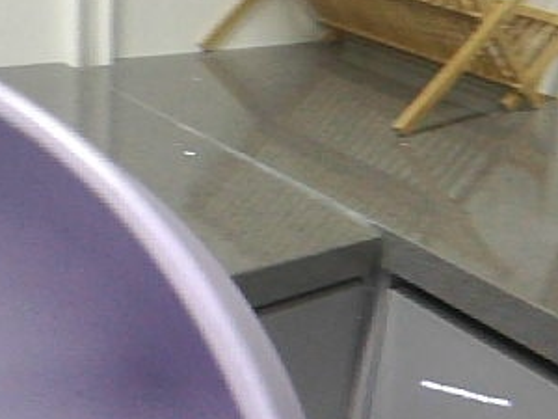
camera depth of the point at (185, 21) (meters)	1.40
depth order the point at (488, 105) vs the point at (292, 282) - farther	point at (488, 105)
the point at (385, 300) depth (from camera) (meters)	0.89
the point at (473, 28) depth (meters)	1.19
depth of the point at (79, 82) (meters)	1.22
sensor-to-point at (510, 54) distance (meters)	1.22
